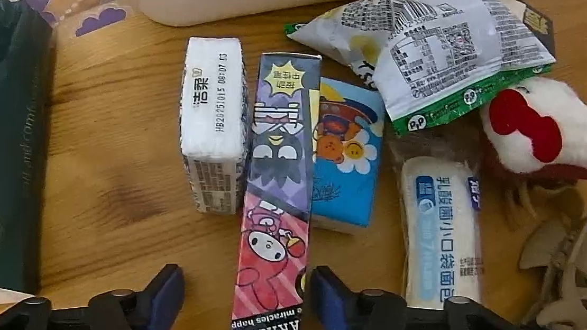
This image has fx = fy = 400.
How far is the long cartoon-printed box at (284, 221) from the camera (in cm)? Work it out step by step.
Actual size: about 2.1 cm
Endpoints: (242, 216), (309, 224)
Size in pixels = sqrt((309 - 242)^2 + (224 - 216)^2) = 67 px
Depth = focal length * actual size / size in pixels = 400 * 2.1 / 67 = 12.5 cm
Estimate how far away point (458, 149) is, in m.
0.159
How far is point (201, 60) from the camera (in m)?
0.122
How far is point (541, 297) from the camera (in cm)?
14.9
